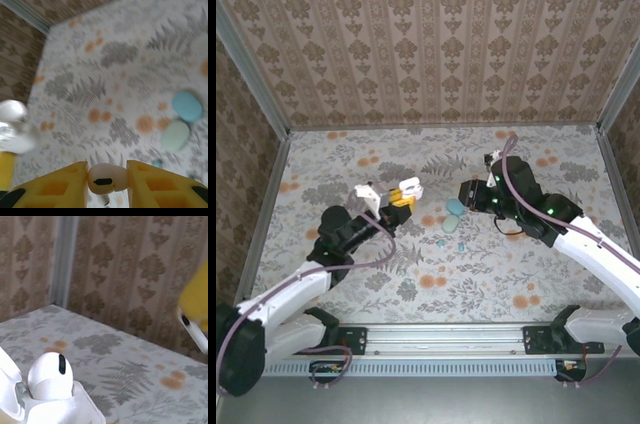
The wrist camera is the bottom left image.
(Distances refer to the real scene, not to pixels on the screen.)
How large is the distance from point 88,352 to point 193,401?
224mm

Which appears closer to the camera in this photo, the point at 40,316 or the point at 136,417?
the point at 136,417

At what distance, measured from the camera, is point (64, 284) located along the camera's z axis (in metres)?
0.923

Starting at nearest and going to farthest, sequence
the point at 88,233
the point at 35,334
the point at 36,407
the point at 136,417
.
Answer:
the point at 36,407 < the point at 136,417 < the point at 35,334 < the point at 88,233

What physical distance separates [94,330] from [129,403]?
274mm

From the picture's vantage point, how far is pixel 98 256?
0.864m

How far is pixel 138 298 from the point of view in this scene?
83.8cm

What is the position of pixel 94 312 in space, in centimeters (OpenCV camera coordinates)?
(-3.0, -2.3, 91.7)

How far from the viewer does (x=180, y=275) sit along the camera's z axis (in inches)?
30.27

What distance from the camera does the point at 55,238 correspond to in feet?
2.868

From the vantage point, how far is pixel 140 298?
833 millimetres

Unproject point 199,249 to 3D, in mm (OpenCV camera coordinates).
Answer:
(206, -156, 734)

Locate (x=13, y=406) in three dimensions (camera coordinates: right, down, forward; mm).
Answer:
(-19, 18, 66)

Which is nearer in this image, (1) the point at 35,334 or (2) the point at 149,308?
(1) the point at 35,334

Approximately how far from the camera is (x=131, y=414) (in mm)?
518

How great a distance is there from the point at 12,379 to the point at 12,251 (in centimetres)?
72.2

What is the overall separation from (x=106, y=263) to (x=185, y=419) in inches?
18.35

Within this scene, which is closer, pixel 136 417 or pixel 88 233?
pixel 136 417

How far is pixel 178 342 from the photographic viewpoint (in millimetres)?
814

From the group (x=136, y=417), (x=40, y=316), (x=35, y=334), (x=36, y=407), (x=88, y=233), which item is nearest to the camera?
(x=36, y=407)

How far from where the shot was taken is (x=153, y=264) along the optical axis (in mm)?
793

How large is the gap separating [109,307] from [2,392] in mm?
826

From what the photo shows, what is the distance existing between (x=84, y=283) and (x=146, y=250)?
20.5cm
